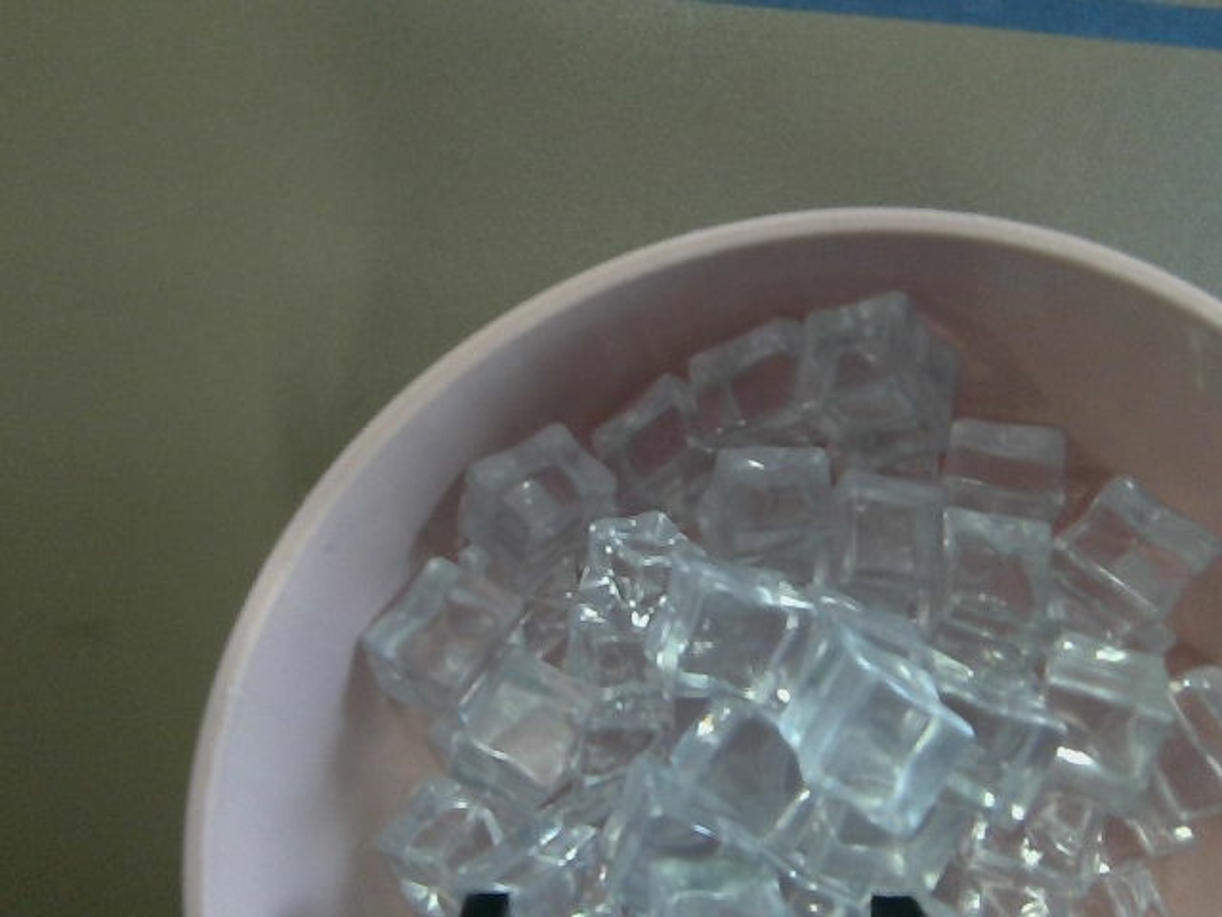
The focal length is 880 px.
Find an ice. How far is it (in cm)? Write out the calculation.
Location: (766, 505)
Edges: (697, 515), (829, 515)
Apparent size = 829 - 697 = 132 px
True size ≈ 2.6 cm
Depth = focal length × true size / apparent size = 880 × 2.6 / 132 = 17.3 cm
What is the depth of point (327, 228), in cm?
21.9
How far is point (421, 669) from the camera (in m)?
0.171
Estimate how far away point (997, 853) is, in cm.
17.1
